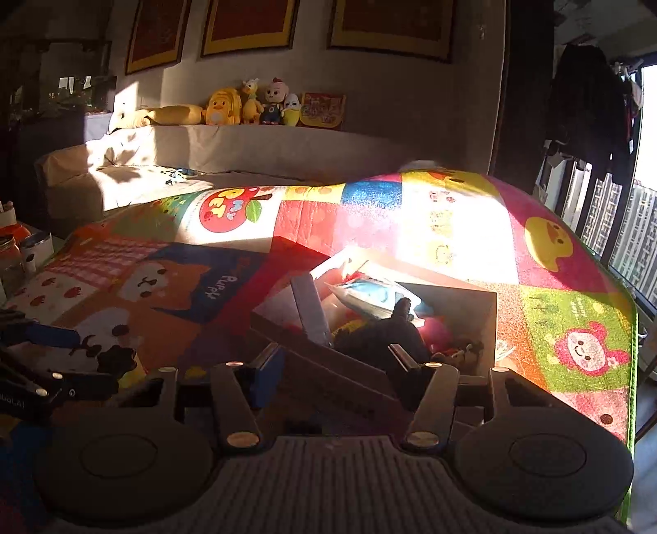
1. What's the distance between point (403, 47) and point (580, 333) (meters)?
About 1.64 m.
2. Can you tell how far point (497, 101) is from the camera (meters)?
The depth is 0.90 m.
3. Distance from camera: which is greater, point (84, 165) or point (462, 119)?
Point (84, 165) is farther.
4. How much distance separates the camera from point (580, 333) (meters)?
Roughly 0.34 m.
